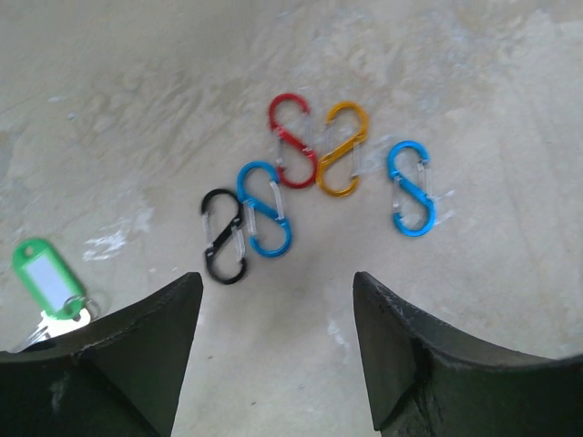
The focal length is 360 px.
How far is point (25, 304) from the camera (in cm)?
19.0
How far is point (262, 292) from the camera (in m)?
0.194
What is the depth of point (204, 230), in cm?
19.3
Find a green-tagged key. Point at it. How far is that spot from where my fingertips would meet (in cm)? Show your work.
Where the fingertips would meet: pixel (276, 281), depth ~ 14.8 cm
Green-tagged key: pixel (43, 272), depth ~ 18.9 cm
Ahead = object depth - fingertip depth = 18.9 - 14.8 = 4.1 cm
Right of the fingertips ~ -12.8 cm
Down from the fingertips ~ 0.3 cm
Distance = sqrt(ahead**2 + right**2 + down**2) = sqrt(4.1**2 + (-12.8)**2 + 0.3**2) = 13.4 cm
